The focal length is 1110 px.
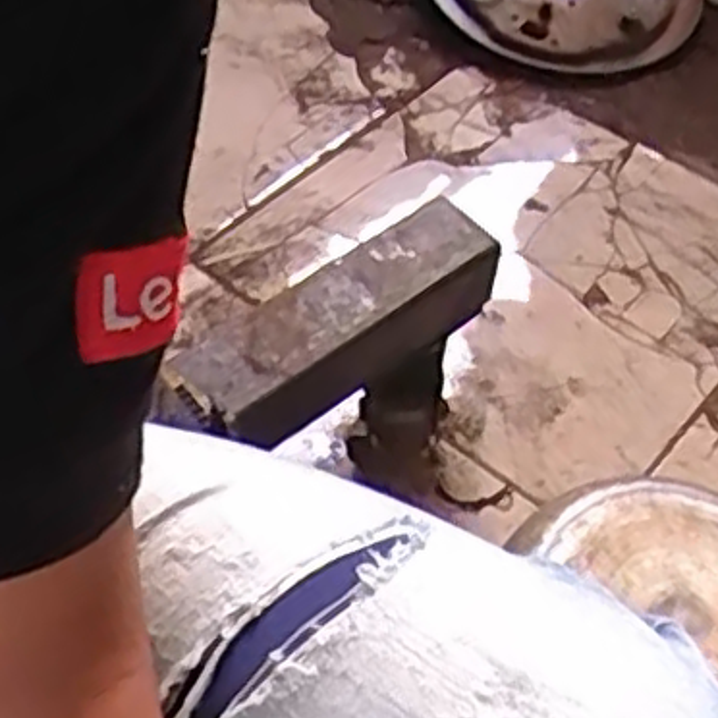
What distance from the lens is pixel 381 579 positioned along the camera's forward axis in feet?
0.939

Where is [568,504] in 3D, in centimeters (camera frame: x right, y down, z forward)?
(13.1, 9.1, 70.0)

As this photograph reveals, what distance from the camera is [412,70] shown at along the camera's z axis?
111.5 cm

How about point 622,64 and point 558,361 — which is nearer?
point 558,361

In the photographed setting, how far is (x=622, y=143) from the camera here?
1.023m

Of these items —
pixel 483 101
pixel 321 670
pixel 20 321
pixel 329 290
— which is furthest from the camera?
pixel 483 101

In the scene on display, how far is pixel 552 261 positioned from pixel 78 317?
0.755 metres

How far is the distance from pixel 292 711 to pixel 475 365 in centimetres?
63.2

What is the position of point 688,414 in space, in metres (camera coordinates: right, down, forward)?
(0.259, 0.043, 0.877)

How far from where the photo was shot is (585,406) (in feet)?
2.846

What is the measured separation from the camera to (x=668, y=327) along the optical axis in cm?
92.3

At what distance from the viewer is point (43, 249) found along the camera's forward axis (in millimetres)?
229

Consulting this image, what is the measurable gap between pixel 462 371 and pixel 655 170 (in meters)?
0.300

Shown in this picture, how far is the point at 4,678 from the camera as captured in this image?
0.258 meters

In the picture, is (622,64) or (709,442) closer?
(709,442)

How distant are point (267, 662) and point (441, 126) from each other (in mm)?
836

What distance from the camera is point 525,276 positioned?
3.144 feet

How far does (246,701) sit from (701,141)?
89.2 centimetres

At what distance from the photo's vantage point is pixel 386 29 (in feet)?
3.694

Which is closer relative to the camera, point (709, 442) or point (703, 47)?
point (709, 442)

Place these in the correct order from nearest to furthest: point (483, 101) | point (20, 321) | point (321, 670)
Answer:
point (20, 321)
point (321, 670)
point (483, 101)

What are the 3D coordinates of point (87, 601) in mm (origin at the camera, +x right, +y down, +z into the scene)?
(-65, 58, 271)

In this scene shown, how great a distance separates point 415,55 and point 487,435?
45.1 cm
